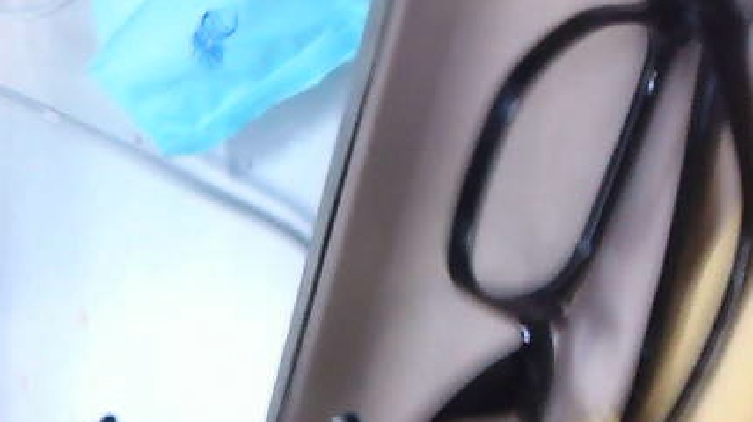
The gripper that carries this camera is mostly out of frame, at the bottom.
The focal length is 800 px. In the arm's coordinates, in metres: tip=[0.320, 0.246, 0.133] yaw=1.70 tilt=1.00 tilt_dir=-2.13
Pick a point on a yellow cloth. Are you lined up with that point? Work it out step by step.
Yellow cloth: at (716, 389)
Where the gripper would land if lowered straight down: (643, 308)
Offset right in the image ≈ 0.023 m
Offset up in the image ≈ -0.005 m
Image right, in the arm's axes = (cos(yaw), sin(yaw)) = (cos(1.70), sin(1.70)) = (-0.129, 0.992)
Image up, in the arm's axes = (-sin(yaw), cos(yaw)) = (-0.992, -0.129)
Move = offset right · image right + offset up · image up = 0.023 · (-0.129, 0.992) + (-0.005) · (-0.992, -0.129) = (0.002, 0.023) m
New position = tip + move = (0.320, 0.246) + (0.002, 0.023) = (0.322, 0.269) m
Distance to move = √(0.002² + 0.023²) = 0.023 m
Lined up (within 0.02 m)? 0.023 ≥ 0.02, so no
